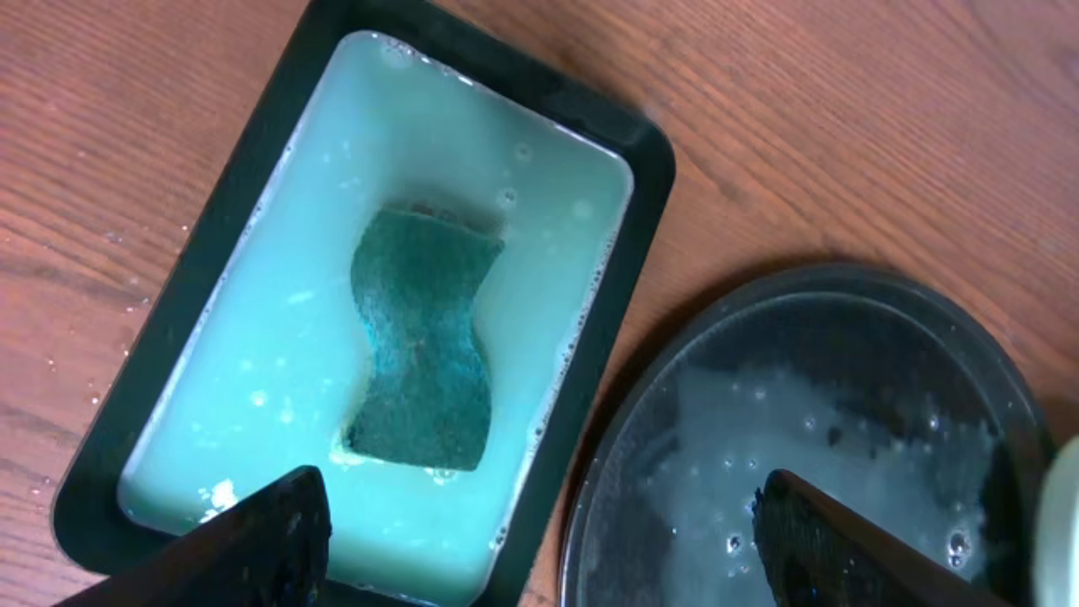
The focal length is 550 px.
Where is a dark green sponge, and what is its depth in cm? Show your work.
Pixel: (425, 258)
Edges: (412, 464), (429, 214)
Apparent size = √((429 - 412)² + (464 - 214)²) = 251 px
Physical size ≈ 11.4 cm
Distance from the camera = focal length · physical size / apparent size = 550 · 11.4 / 251 = 25.0 cm
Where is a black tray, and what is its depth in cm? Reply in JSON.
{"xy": [107, 545], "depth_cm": 21.7}
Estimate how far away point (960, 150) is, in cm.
39.0
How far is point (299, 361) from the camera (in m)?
0.259
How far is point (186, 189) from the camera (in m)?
0.253
